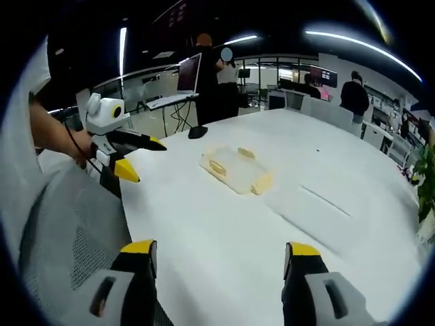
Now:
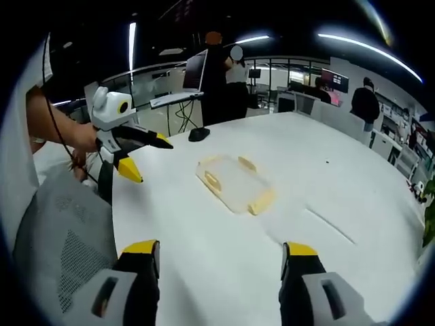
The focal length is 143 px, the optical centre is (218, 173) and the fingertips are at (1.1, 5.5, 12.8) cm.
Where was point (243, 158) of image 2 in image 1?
[243, 149]
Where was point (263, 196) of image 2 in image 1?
[263, 179]
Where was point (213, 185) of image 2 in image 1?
[218, 171]
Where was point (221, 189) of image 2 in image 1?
[225, 174]
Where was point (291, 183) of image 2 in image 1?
[287, 168]
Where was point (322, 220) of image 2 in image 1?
[318, 198]
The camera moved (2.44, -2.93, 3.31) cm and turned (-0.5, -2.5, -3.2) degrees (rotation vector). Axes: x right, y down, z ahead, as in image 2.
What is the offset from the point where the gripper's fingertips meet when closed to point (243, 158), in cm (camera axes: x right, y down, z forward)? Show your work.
Match in image 1: (243, 149)
Lens distortion: small
Without the rotation = (243, 149) rotated by (0.5, 2.5, 3.2) degrees = (251, 149)
Parallax in y = 149 - 158 = -9 px, too small to triangulate
Depth by eye ≈ 33.5 cm
Right of the camera ≈ 6.0 cm
Down from the camera ≈ -3.6 cm
Offset = (right, down, depth) - fingertips = (6.0, -3.6, 33.5) - (1.1, 5.5, 12.8) = (4.9, -9.1, 20.7) cm
Would the fingertips close on that exact spot? no
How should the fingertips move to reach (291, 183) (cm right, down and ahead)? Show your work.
Match in image 1: (287, 168)
Lens distortion: too large to triangulate
Depth by eye ≈ 30.3 cm
Right of the camera ≈ 17.2 cm
Down from the camera ≈ 2.2 cm
Offset = (right, down, depth) - fingertips = (17.2, 2.2, 30.3) - (1.1, 5.5, 12.8) = (16.1, -3.3, 17.5) cm
Would the fingertips close on that exact spot? no
